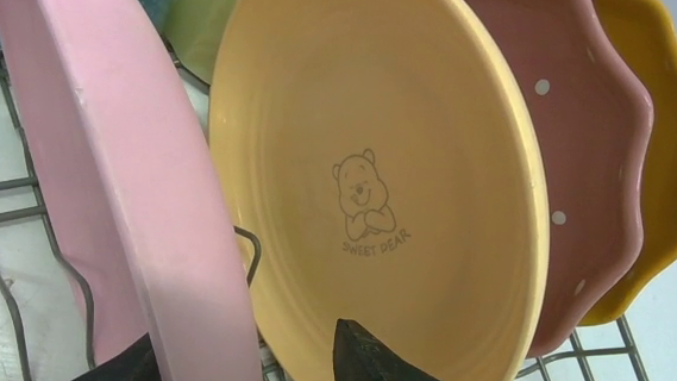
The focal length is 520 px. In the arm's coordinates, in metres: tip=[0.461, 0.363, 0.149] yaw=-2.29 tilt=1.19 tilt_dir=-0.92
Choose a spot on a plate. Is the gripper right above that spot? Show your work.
Plate: at (376, 150)
Going straight down, the gripper lands at: (142, 360)
Offset right in the image ≈ 0.057 m
Offset up in the image ≈ 0.076 m
Image right, in the arm's axes = (cos(yaw), sin(yaw)) = (cos(-2.29), sin(-2.29)) = (-0.659, -0.752)
Image up, in the arm's axes = (-sin(yaw), cos(yaw)) = (0.752, -0.659)
Move = offset right × image right + offset up × image up = 0.057 × (-0.659, -0.752) + 0.076 × (0.752, -0.659) = (0.020, -0.093) m
Goal = tip + move = (0.461, 0.363) + (0.020, -0.093) = (0.481, 0.270) m
Distance to move = √(0.020² + (-0.093)²) = 0.095 m
Lined up (within 0.02 m)? 0.095 ≥ 0.02, so no
